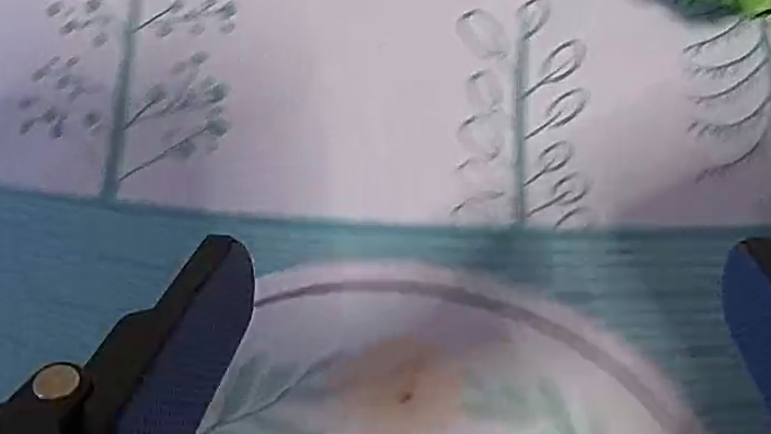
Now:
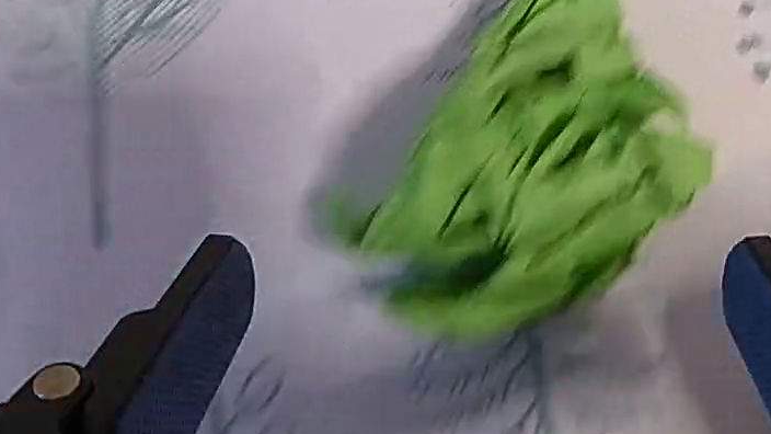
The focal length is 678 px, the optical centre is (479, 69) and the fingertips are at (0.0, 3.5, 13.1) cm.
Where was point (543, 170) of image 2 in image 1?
out of view
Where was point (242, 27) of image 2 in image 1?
out of view
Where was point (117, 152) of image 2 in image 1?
out of view
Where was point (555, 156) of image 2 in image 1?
out of view
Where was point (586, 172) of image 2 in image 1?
out of view
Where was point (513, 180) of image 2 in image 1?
out of view
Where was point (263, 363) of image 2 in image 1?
[569, 43]
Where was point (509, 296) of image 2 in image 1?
out of view
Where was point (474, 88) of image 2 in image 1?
out of view
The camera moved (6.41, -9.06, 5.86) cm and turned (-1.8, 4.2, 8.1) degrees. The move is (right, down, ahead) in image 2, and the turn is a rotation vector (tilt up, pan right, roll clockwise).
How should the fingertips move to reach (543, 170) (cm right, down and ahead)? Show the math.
Match in image 1: out of view, so can't triangulate
Depth ≈ 12.6 cm
Right of the camera = (x − centre x) × depth ÷ focal length = (543 − 479) × 12.6 ÷ 678 = 1.2 cm
Down from the camera = (y − centre y) × depth ÷ focal length = (170 − 69) × 12.6 ÷ 678 = 1.9 cm
From the fingertips = (right, down, depth) − fingertips = (1.2, 1.9, 12.6) − (0.0, 3.5, 13.1) = (1.2, -1.6, -0.5) cm
Between the fingers? maybe
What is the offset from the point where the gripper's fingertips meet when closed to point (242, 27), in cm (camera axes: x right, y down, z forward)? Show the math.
Match in image 1: out of view, so can't triangulate
Depth ≈ 18.2 cm
Right of the camera ≈ -6.6 cm
Down from the camera ≈ -1.2 cm
From the fingertips = (right, down, depth) − fingertips = (-6.6, -1.2, 18.2) − (0.0, 3.5, 13.1) = (-6.6, -4.7, 5.1) cm
Between the fingers? no
